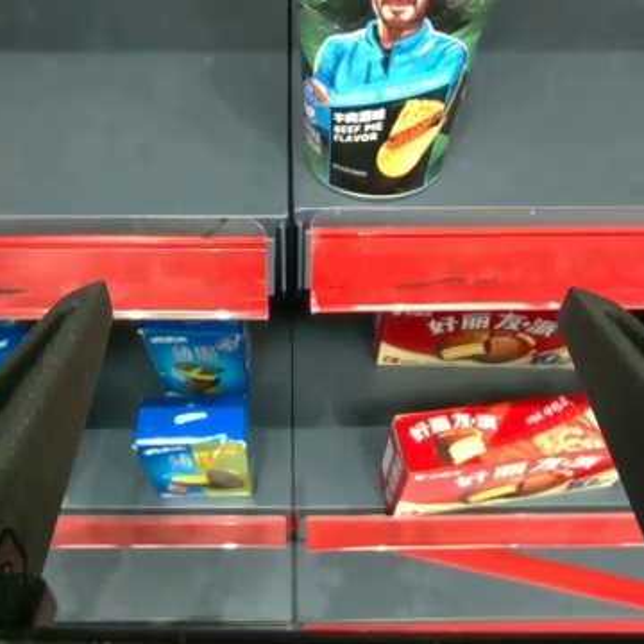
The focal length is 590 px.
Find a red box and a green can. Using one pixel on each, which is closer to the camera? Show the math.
Red box: pixel (501, 453), depth ≈ 47.8 cm
Green can: pixel (385, 47), depth ≈ 20.1 cm
Depths: 20.1 < 47.8
Answer: green can
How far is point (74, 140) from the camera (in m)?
0.29
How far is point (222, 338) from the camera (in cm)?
49.7
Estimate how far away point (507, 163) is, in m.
0.27
